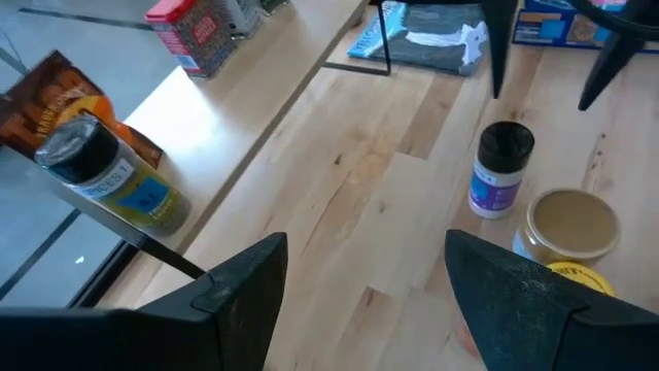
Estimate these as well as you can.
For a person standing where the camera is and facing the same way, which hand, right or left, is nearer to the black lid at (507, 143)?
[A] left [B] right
B
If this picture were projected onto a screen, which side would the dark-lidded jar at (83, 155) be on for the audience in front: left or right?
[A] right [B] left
B
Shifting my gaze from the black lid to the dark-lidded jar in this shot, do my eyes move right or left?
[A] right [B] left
B
